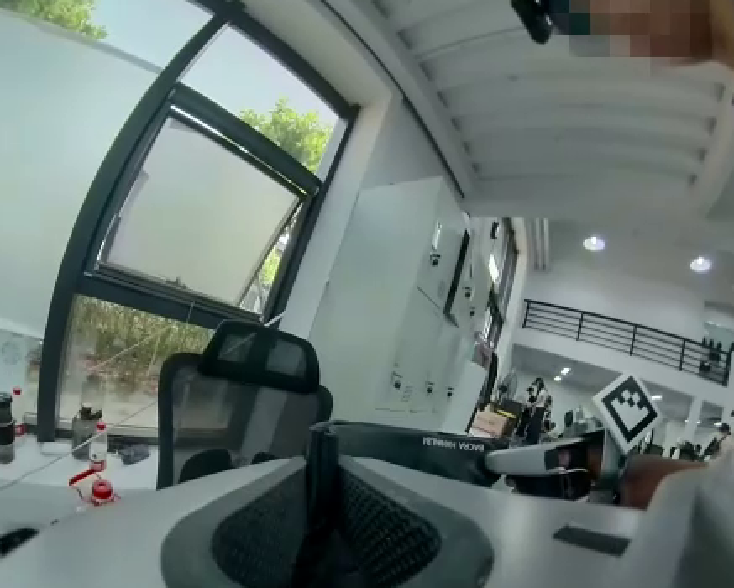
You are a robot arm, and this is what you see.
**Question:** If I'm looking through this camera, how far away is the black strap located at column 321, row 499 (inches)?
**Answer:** Around 3.3 inches

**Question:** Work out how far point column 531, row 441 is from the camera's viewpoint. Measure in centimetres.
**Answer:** Around 492.3 centimetres

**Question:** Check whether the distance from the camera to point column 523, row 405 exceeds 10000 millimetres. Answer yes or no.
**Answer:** No

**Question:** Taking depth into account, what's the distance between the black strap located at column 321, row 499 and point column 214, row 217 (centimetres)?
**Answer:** Around 133.0 centimetres

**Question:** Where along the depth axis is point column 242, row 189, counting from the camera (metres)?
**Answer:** Around 1.148 metres

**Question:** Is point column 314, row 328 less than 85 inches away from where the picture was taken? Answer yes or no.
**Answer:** Yes

